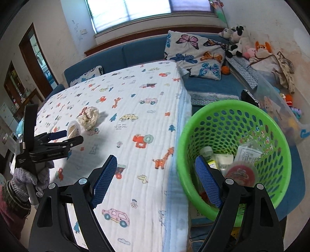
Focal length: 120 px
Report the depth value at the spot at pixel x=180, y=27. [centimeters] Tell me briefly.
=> The distance from the camera to the spot at pixel x=180, y=27 is 105.2 cm.
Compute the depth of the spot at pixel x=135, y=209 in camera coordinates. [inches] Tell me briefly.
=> The spot at pixel x=135, y=209 sits 6.0 in from the camera.
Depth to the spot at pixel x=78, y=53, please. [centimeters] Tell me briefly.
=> In this image, the depth of the spot at pixel x=78, y=53 is roughly 120.9 cm.
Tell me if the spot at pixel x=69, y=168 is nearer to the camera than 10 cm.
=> No.
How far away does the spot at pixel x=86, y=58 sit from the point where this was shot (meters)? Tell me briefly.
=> From where the picture was taken, the spot at pixel x=86, y=58 is about 1.170 m away.
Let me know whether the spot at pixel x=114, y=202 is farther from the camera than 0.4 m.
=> No.
